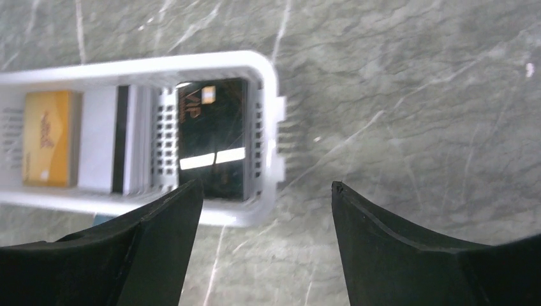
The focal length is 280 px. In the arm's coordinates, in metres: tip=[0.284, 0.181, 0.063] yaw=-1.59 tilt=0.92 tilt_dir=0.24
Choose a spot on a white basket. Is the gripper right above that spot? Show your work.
White basket: pixel (160, 71)
Spot straight below the gripper: (273, 183)
Error right in the image ≈ -0.084 m
Error up in the image ≈ 0.074 m
Image right, in the arm's axes = (cos(yaw), sin(yaw)) = (cos(-1.59), sin(-1.59)) = (-0.019, -1.000)
Image up, in the arm's axes = (-sin(yaw), cos(yaw)) = (1.000, -0.019)
Move = error right · image right + error up · image up = -0.084 · (-0.019, -1.000) + 0.074 · (1.000, -0.019) = (0.076, 0.083) m
Target = tip + move = (0.284, 0.181) + (0.076, 0.083) = (0.360, 0.264) m
Distance to move = √(0.076² + 0.083²) = 0.113 m
Lined up (within 0.02 m)? 0.113 ≥ 0.02, so no
